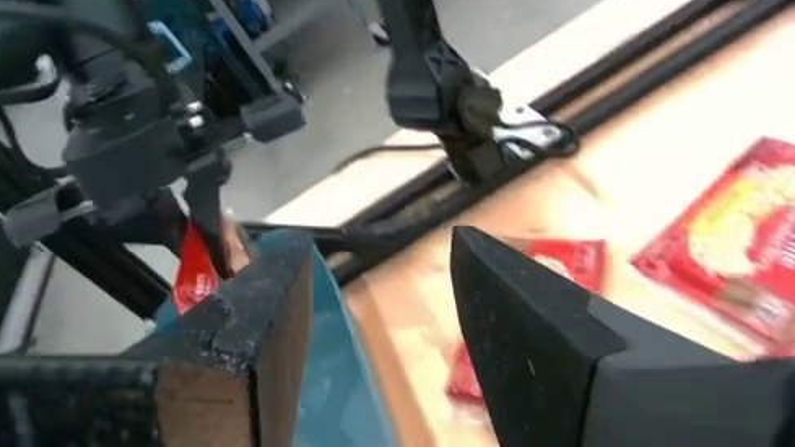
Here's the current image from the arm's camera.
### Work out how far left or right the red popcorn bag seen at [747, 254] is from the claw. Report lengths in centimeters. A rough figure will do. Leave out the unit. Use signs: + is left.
-29

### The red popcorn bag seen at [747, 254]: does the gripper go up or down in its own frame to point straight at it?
down

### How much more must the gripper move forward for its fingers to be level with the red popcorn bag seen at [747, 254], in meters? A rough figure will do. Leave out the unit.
0.24

